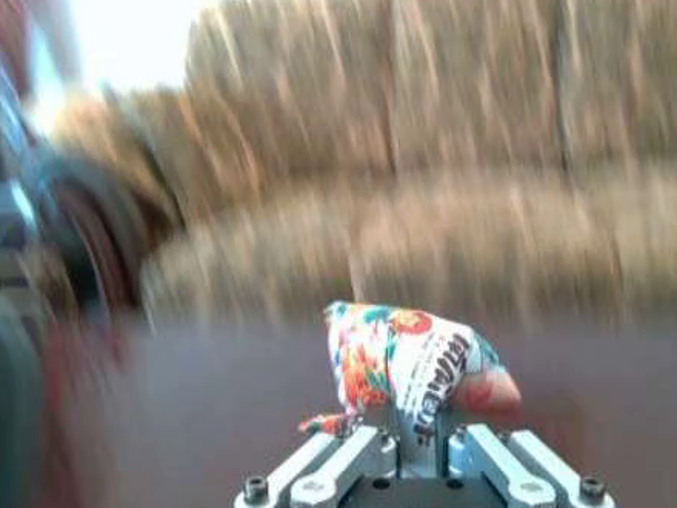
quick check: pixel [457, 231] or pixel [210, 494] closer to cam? pixel [210, 494]
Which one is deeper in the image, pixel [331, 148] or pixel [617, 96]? pixel [331, 148]
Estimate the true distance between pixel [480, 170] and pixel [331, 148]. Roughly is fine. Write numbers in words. fifty centimetres
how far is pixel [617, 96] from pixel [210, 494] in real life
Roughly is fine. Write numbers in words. one hundred forty-four centimetres
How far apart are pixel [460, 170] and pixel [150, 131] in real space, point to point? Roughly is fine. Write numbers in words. ninety-two centimetres
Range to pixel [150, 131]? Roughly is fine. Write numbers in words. one hundred forty centimetres
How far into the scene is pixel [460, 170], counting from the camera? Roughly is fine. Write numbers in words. one hundred fifty-nine centimetres
